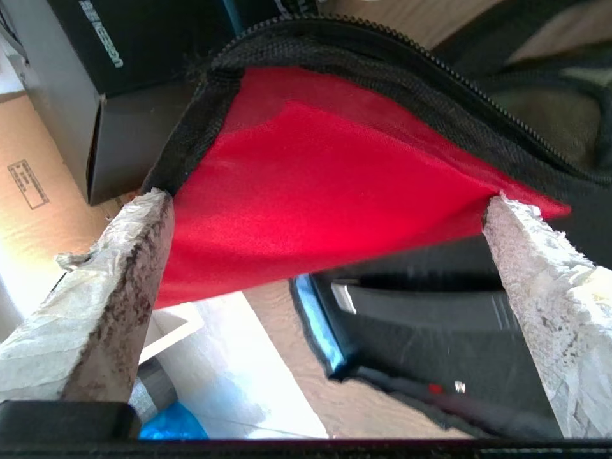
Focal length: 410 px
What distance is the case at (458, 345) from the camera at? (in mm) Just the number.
289
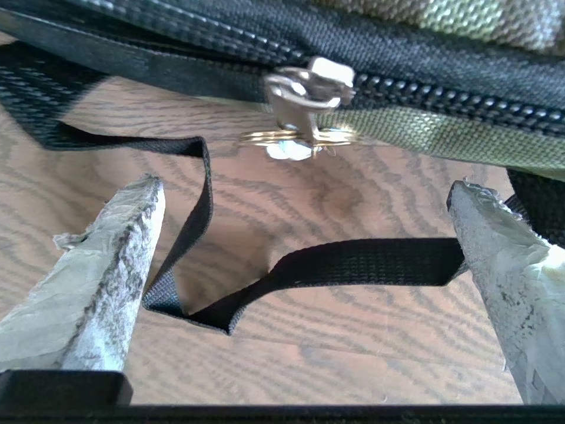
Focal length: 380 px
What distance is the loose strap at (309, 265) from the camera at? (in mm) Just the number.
232
